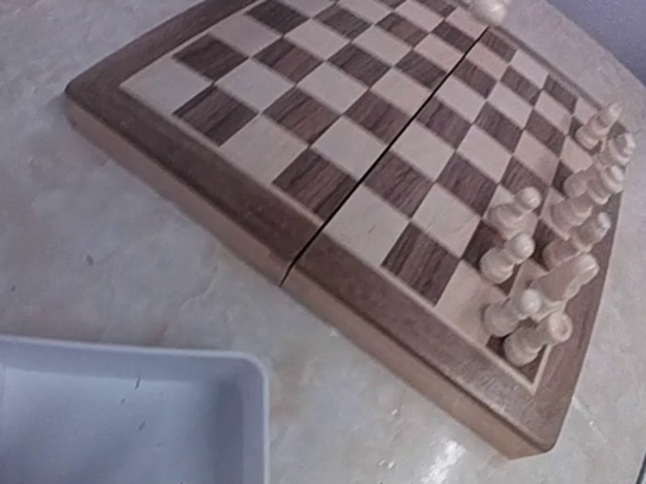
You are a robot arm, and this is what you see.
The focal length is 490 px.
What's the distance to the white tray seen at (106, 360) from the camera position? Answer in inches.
6.2 in.

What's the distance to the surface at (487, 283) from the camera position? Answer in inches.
8.7 in.

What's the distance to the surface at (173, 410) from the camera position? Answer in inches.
7.0 in.

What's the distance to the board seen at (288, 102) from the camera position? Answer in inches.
9.5 in.

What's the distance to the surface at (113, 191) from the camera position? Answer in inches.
8.6 in.

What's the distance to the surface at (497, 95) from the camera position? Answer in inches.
11.9 in.

